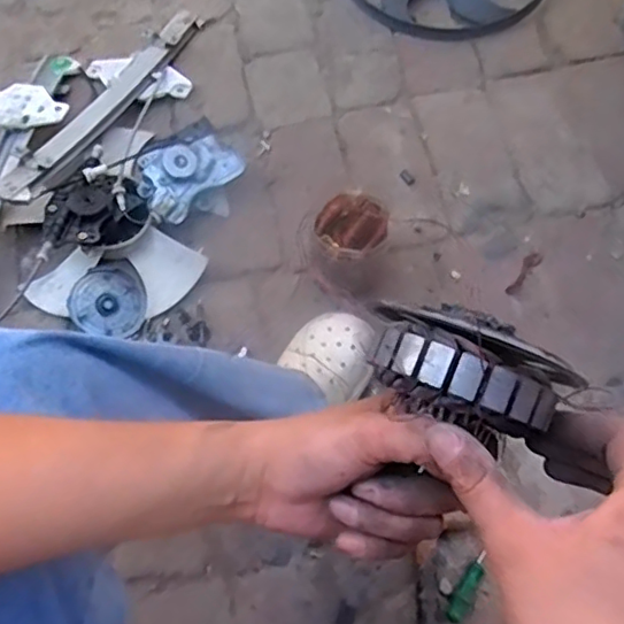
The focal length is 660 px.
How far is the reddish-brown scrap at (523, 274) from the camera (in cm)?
89.5
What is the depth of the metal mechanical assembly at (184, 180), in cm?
91.0
